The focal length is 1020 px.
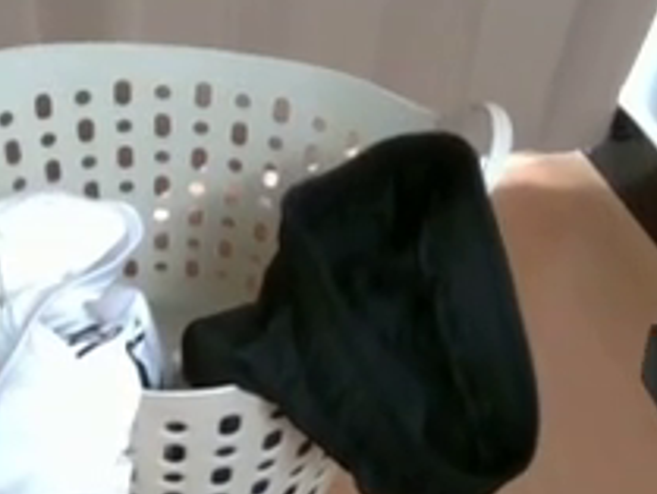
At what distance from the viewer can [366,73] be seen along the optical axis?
118.9cm

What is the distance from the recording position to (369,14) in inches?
44.68

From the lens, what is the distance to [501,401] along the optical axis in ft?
1.96

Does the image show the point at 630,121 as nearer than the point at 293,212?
No

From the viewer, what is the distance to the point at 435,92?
1.24 m

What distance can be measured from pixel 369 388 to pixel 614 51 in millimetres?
801

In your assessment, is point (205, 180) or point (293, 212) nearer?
point (293, 212)

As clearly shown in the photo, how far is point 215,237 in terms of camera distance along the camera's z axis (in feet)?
3.30

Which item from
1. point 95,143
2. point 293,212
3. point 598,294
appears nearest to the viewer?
point 293,212

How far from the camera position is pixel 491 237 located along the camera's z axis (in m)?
0.63

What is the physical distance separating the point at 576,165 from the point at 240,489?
794mm

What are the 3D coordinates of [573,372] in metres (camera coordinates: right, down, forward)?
(0.259, 0.136, 1.120)

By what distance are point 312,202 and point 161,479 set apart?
0.21 metres

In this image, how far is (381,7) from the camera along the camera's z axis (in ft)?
3.71

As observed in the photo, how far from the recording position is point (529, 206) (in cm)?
132.0

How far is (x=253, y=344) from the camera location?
0.61 m

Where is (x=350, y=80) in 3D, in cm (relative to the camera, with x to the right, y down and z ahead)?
(1.7, -13.4, 87.5)

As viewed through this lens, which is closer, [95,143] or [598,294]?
[95,143]

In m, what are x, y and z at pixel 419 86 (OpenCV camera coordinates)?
(0.101, -0.178, 1.222)

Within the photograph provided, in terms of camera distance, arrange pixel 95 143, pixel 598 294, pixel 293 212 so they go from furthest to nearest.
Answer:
1. pixel 598 294
2. pixel 95 143
3. pixel 293 212

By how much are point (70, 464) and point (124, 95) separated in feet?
1.36

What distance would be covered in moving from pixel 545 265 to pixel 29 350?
31.05 inches

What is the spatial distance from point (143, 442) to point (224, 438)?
53 mm
